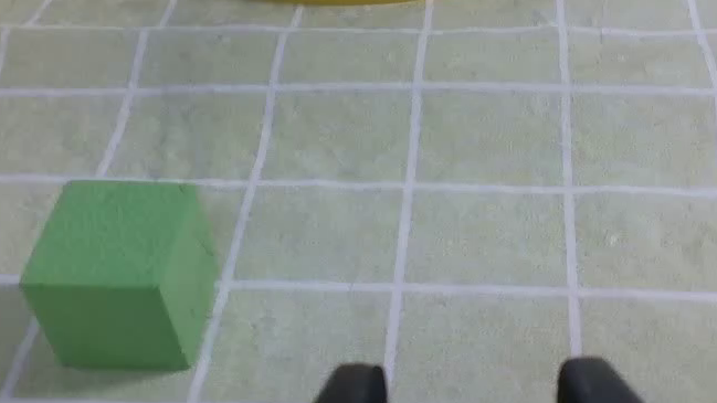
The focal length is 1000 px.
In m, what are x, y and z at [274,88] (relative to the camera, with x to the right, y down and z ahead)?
(-0.029, -0.039, 0.345)

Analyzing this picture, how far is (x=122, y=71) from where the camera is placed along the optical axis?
36.0 centimetres

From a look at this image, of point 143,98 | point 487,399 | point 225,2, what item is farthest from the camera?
point 225,2

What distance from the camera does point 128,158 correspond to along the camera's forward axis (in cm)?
32.8

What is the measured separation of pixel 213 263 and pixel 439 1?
148 mm

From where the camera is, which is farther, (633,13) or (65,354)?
(633,13)

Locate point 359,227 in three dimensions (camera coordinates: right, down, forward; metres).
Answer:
(0.000, 0.008, 0.297)

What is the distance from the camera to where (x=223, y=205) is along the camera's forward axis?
1.014 ft

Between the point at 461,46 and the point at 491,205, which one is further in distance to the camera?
the point at 461,46

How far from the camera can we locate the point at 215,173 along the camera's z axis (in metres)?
0.319

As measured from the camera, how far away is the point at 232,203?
0.310 metres

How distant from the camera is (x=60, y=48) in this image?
1.220 feet

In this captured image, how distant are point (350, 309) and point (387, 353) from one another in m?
0.019

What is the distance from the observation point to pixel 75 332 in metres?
0.259

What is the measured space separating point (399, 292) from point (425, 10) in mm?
134

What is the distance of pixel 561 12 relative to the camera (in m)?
0.363

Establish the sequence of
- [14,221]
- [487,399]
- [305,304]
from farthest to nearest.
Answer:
1. [14,221]
2. [305,304]
3. [487,399]

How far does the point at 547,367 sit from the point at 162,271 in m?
0.100

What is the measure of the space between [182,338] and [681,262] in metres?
0.137

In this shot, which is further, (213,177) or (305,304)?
(213,177)

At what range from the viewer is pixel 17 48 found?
0.374 metres

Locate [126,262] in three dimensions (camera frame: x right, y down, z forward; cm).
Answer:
(-5.6, 1.5, 24.8)

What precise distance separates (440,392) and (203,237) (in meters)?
0.076
